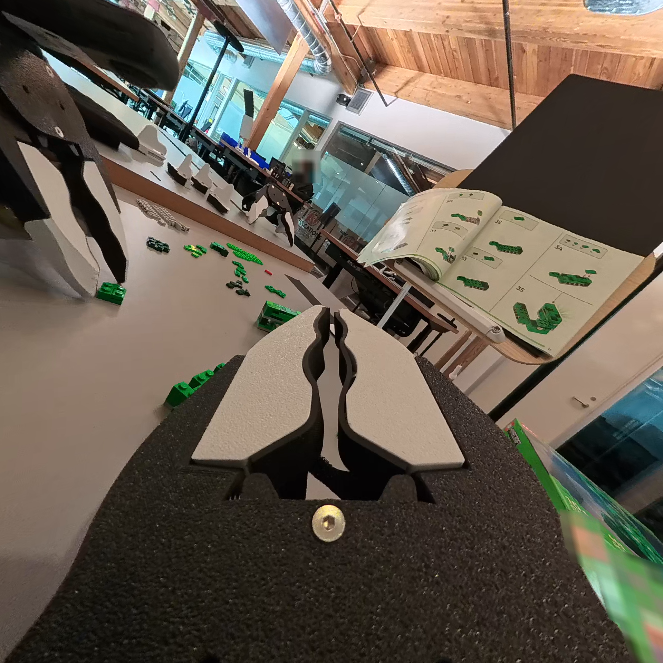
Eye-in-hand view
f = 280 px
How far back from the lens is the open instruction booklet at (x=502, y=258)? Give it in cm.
Around 42.6cm
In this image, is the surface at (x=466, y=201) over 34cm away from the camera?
Yes
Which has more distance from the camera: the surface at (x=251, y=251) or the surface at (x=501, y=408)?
The surface at (x=501, y=408)
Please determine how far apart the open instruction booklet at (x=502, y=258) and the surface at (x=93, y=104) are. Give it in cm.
Around 71.1cm
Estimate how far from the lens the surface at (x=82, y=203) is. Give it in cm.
Around 21.1cm
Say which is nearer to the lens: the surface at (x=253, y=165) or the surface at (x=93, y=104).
The surface at (x=93, y=104)
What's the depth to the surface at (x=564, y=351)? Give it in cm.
Around 36.4cm
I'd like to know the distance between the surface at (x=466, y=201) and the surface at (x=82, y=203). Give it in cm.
Around 48.6cm
